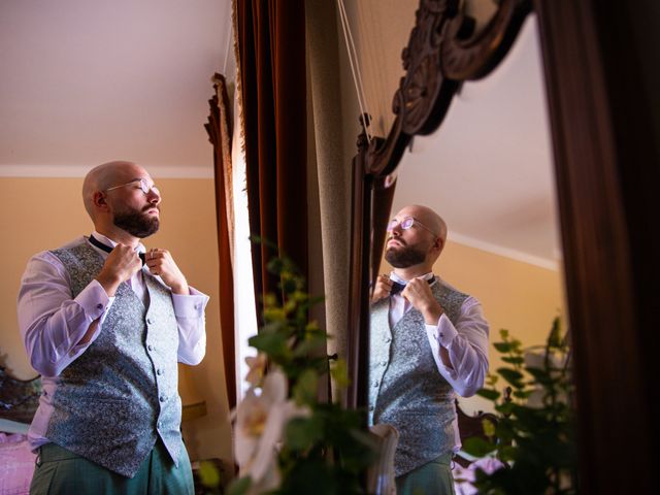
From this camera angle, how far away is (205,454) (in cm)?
424

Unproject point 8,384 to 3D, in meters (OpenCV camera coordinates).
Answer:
(-1.96, 0.83, 3.94)

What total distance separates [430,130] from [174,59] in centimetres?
295

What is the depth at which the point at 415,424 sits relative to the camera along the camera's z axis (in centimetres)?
84

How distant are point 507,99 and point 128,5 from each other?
106 inches

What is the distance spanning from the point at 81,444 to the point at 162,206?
10.4 feet

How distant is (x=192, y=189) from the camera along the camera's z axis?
4668 millimetres

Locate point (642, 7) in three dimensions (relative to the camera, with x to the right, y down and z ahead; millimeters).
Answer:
(253, -194, 521)

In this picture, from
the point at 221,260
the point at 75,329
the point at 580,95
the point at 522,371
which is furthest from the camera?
the point at 221,260

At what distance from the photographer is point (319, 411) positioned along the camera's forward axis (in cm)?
51

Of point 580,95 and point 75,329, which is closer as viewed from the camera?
point 580,95

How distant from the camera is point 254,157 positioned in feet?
5.66

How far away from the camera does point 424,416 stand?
818mm

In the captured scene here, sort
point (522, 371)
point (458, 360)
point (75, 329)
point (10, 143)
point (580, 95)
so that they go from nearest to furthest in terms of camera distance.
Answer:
point (580, 95) < point (522, 371) < point (458, 360) < point (75, 329) < point (10, 143)

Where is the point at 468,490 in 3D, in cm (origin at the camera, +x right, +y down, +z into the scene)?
(15, 26, 69)

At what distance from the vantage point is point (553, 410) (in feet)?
1.75

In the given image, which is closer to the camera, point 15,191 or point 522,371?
point 522,371

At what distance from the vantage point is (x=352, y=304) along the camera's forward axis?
1122 mm

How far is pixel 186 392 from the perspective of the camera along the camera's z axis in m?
4.21

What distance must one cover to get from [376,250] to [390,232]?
60 millimetres

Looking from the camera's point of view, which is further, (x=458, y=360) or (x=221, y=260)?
(x=221, y=260)

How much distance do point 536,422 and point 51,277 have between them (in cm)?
142

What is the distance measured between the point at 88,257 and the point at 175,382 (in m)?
0.42
